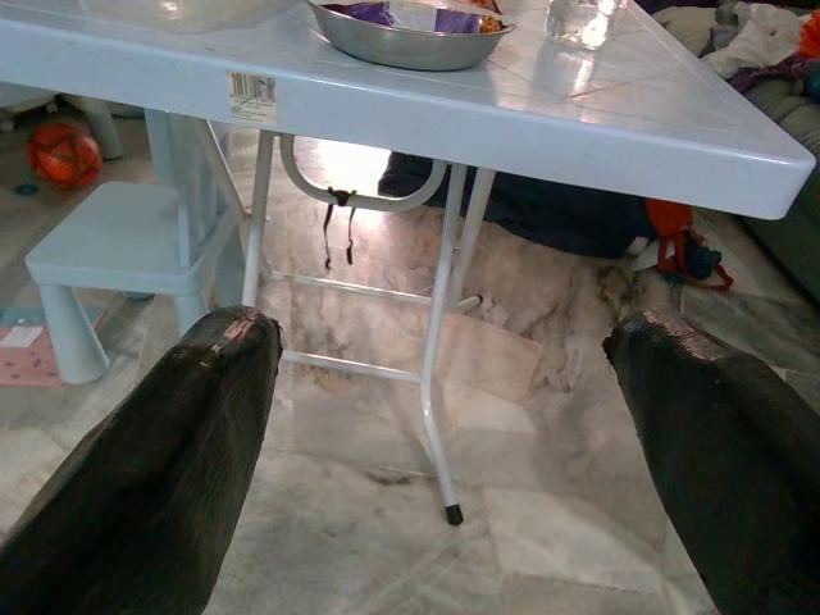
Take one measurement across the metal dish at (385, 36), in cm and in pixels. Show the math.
True span ≈ 12.6 cm
Opposite edges: (322, 31), (494, 45)
Span in pixels = sqrt((494 - 322)^2 + (45 - 31)^2) = 173 px
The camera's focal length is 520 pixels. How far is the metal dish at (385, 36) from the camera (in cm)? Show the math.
Depth = focal length * true span / span in pixels = 520 * 12.6 / 173 = 37.9 cm
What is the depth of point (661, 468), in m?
0.087
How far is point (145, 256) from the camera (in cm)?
87.9
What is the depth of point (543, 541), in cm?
88.1
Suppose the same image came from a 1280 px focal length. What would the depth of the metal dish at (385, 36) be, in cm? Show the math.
Depth = focal length * true span / span in pixels = 1280 * 12.6 / 173 = 93.2 cm
